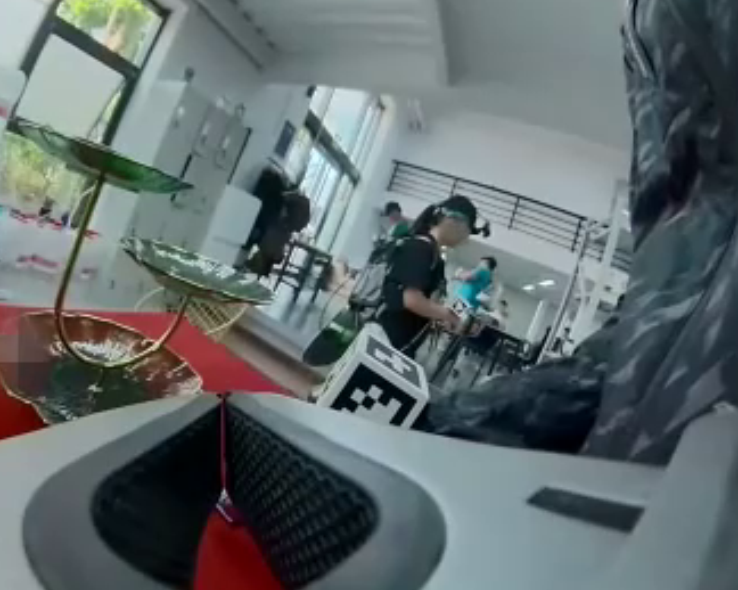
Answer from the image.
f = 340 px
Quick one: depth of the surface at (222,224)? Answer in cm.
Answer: About 293.6 cm.
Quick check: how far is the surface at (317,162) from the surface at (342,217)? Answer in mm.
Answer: About 975 mm.
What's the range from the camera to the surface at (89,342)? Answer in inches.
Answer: About 13.9 in.
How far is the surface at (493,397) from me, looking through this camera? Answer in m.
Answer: About 0.302 m.
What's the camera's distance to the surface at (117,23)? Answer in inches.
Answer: About 66.4 in.
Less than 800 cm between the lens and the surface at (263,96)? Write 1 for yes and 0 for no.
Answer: 1
